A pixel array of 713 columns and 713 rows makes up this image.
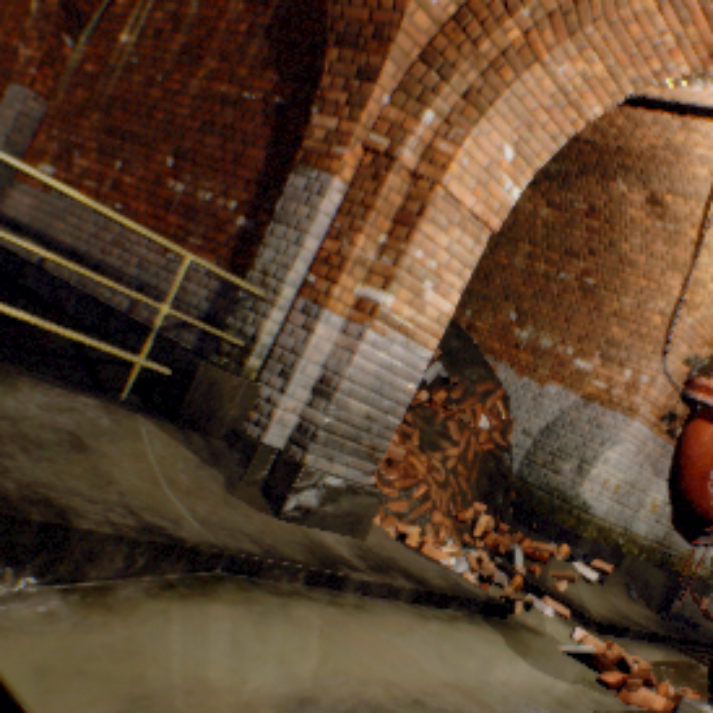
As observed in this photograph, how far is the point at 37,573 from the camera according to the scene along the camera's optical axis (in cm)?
402

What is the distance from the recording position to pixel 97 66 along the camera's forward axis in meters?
9.61

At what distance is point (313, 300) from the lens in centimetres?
610

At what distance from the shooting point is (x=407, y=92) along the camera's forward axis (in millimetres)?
6114

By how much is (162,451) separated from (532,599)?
3.74m

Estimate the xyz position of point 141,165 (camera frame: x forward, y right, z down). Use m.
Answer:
(8.43, -1.79, -1.61)

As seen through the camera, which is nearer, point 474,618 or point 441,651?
point 441,651

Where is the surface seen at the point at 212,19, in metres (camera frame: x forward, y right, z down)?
(8.44, -1.15, -2.90)

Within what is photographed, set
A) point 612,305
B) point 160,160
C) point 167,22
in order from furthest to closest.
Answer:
point 612,305, point 167,22, point 160,160

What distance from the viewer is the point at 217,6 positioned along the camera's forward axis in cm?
845

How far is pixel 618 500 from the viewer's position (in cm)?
1016

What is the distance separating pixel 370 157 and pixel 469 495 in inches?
189

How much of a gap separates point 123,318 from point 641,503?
22.2 ft

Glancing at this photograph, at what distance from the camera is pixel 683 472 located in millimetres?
3790

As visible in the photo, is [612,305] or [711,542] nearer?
[711,542]

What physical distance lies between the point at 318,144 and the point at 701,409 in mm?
3653

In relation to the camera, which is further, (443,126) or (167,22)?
(167,22)

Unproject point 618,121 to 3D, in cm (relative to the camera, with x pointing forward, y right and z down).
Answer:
(848, 267, -234)

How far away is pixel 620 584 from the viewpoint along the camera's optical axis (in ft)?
32.8

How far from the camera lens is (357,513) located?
611 cm

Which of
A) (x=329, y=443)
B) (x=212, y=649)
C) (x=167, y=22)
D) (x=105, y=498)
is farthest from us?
(x=167, y=22)

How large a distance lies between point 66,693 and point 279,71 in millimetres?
5498

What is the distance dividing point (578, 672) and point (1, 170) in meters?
7.80
